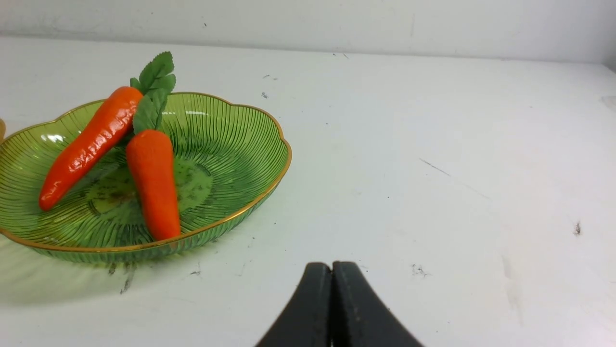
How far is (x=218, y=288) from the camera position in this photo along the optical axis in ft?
1.009

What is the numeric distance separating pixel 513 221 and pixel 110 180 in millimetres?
365

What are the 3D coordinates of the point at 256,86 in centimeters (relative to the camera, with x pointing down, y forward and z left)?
(-13.5, 61.6, 8.5)

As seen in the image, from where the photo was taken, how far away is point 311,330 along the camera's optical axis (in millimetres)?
81

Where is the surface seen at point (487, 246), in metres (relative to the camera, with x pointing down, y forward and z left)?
(0.053, 0.355, -0.138)

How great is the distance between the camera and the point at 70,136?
424 mm

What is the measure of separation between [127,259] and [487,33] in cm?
66.0

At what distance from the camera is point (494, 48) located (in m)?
0.739

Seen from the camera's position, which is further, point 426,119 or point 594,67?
point 594,67

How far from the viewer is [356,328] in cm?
8.2

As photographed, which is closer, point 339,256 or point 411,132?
point 339,256

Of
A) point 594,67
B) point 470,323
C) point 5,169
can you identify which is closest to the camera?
point 470,323

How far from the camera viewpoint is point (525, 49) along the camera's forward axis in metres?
0.737

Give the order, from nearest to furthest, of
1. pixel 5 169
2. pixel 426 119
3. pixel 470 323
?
pixel 470 323
pixel 5 169
pixel 426 119

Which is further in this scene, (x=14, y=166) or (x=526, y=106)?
(x=526, y=106)

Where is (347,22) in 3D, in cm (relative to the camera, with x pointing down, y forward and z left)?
(-26.3, 72.5, -5.0)

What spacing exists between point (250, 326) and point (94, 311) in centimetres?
10.3

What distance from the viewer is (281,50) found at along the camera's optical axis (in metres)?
0.739

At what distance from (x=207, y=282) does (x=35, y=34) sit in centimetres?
68.7

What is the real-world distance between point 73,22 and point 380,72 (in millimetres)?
525

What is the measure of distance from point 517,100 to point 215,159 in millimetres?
412

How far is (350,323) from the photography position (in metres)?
0.084

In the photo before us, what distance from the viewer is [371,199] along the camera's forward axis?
401 millimetres
